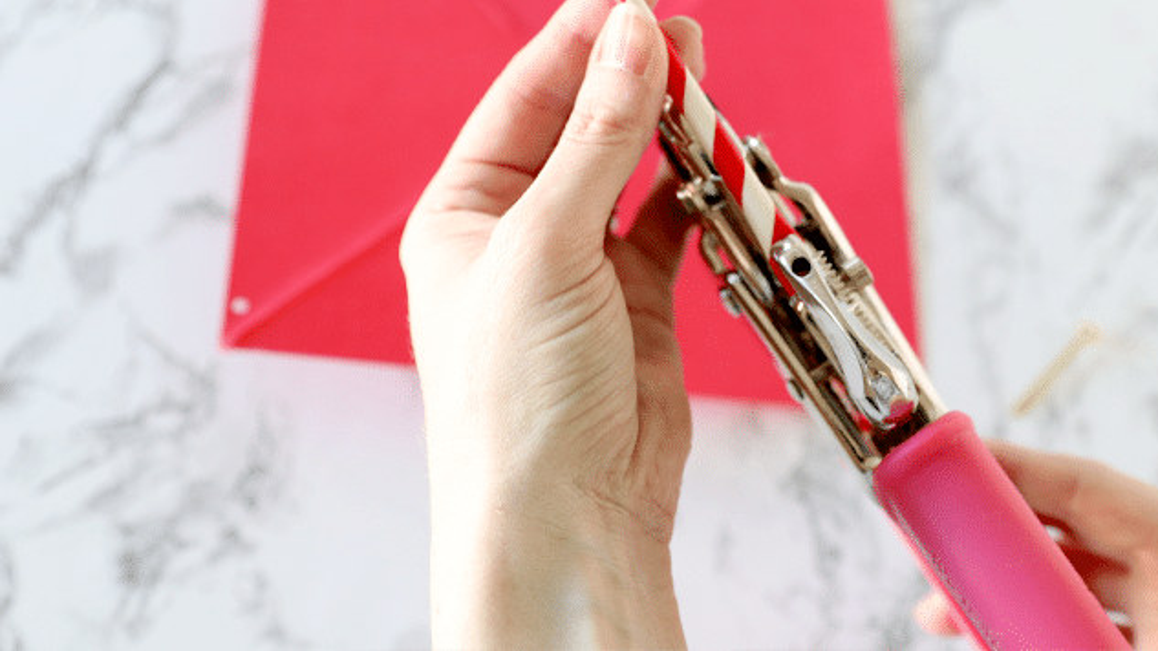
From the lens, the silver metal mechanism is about 32 cm away.
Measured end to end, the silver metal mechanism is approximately 9 cm.
